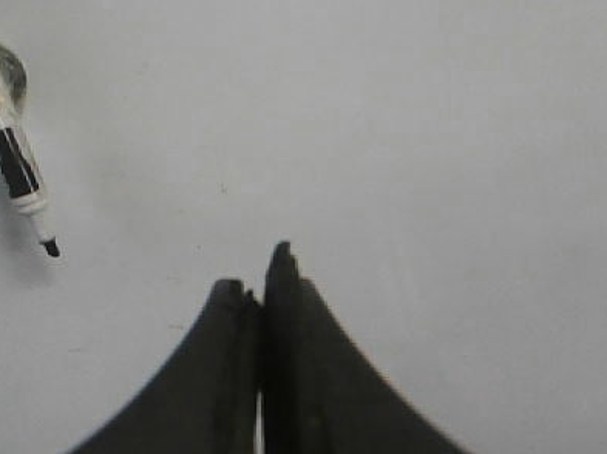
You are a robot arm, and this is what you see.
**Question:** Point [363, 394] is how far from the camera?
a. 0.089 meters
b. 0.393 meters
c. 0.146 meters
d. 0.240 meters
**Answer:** a

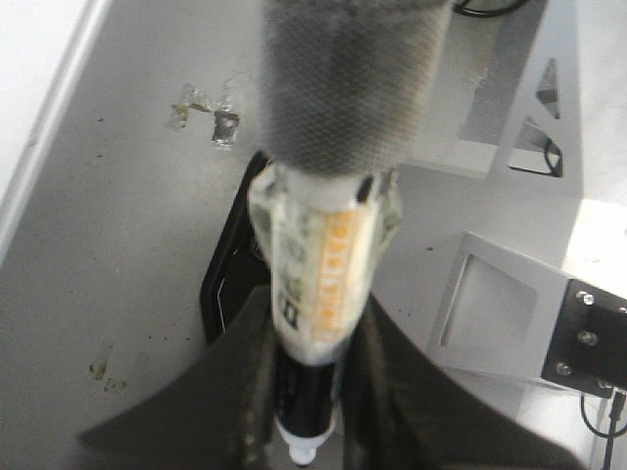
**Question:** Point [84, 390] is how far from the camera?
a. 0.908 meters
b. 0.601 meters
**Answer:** a

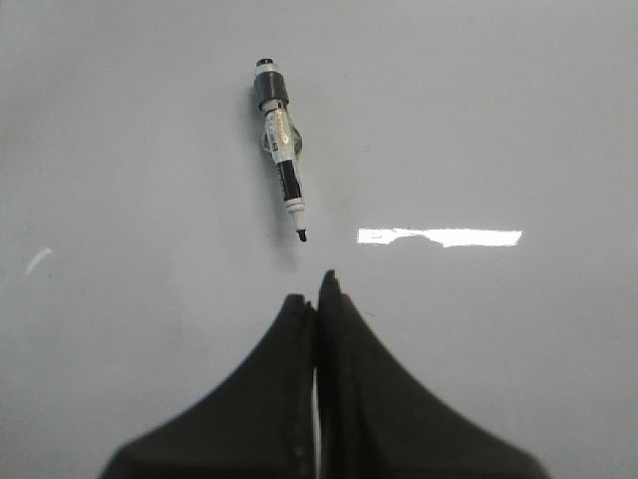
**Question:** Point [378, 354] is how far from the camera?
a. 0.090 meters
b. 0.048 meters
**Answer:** a

